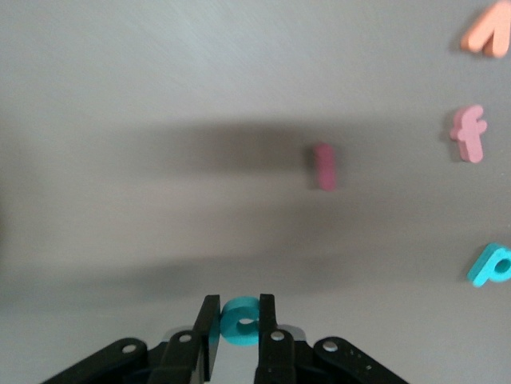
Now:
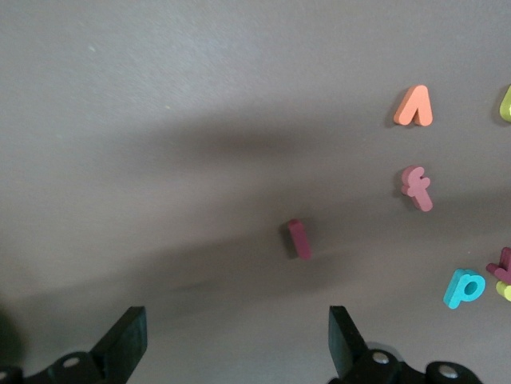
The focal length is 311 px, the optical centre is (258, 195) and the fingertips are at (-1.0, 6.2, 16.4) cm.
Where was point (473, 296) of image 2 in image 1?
[503, 276]
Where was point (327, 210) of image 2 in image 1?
[362, 140]
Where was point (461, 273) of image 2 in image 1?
[496, 247]
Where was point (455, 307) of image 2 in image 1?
[479, 285]
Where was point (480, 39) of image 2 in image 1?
out of view
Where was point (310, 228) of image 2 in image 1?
[339, 157]
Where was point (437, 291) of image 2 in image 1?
[462, 263]
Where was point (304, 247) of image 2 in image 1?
[327, 178]
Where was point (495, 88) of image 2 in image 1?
out of view
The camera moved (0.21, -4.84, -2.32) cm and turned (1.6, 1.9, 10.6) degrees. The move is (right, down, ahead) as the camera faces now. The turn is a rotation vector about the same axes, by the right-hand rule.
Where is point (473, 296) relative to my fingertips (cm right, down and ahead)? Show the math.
Match in image 1: (503, 276)
Lens distortion: small
Corrected for the turn = (503, 276) rotated by (-1.6, -1.9, -10.6) degrees = (499, 238)
Parallax in y = 238 - 296 = -58 px
Pixels from centre = 238 - 195 = 43 px
Depth = (focal length * move down - pixels from centre * move ahead) / parallax = (311 * (-4.84) - 43 * (-2.32)) / (-58) = (-1505.24 - (-99.76)) / (-58) = -1405.48 / (-58) = 24.2 cm
Right of the camera: about 17.0 cm
Down from the camera: about 8.0 cm
From the fingertips = (right, down, depth) - fingertips = (17.0, 8.0, 24.2) - (-1.0, 6.2, 16.4) = (18.0, 1.8, 7.8) cm
Between the fingers? no
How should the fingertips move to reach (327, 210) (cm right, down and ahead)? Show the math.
Match in image 1: (362, 140)
Lens distortion: small
Corrected for the turn = (362, 140) rotated by (-1.6, -1.9, -10.6) degrees = (339, 132)
Parallax in y = 132 - 210 = -78 px
Pixels from centre = 132 - 195 = -63 px
Depth = (focal length * move down - pixels from centre * move ahead) / parallax = (311 * (-4.84) - (-63) * (-2.32)) / (-78) = (-1505.24 - 146.16) / (-78) = -1651.4 / (-78) = 21.2 cm
Right of the camera = (x - centre x) * depth / focal length = (327 - 258) * 21.2 / 311 = 4.7 cm
Down from the camera = (y - centre y) * depth / focal length = (210 - 195) * 21.2 / 311 = 1.0 cm
From the fingertips = (right, down, depth) - fingertips = (4.7, 1.0, 21.2) - (-1.0, 6.2, 16.4) = (5.7, -5.2, 4.8) cm
Between the fingers? no
